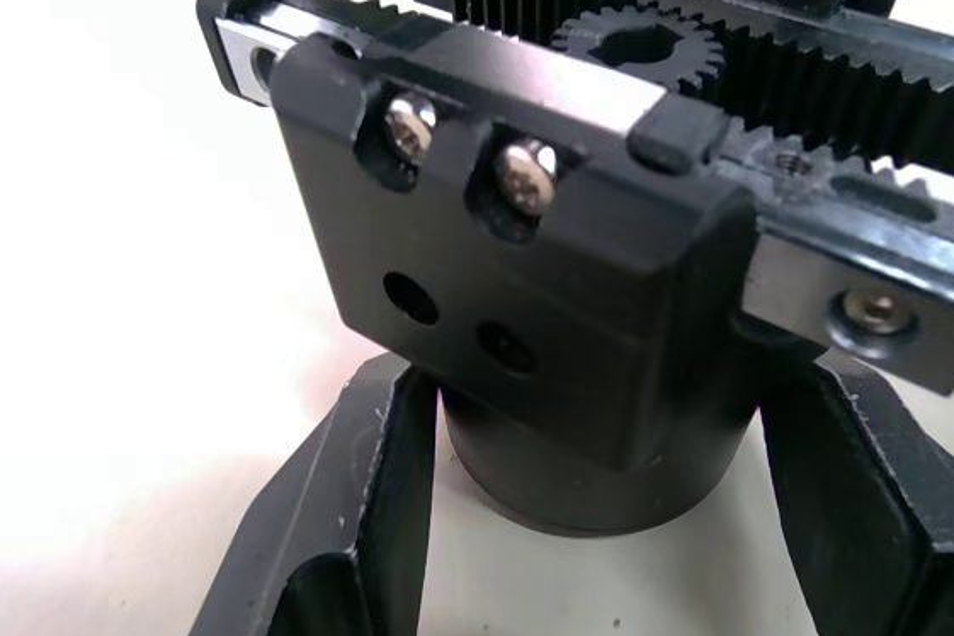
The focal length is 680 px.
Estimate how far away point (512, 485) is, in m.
0.087
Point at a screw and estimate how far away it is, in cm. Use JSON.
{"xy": [528, 165], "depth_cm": 5.4}
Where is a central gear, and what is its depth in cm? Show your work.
Pixel: (652, 45)
Opposite edges: (575, 18), (723, 69)
Apparent size = √((723 − 575)² + (69 − 18)²) = 157 px
Real size ≈ 1.6 cm
Depth = focal length × real size ÷ apparent size = 680 × 1.6 ÷ 157 = 6.9 cm
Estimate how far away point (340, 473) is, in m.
0.064
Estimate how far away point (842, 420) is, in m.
0.069
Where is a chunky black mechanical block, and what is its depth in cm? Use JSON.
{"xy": [556, 240], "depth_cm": 5.3}
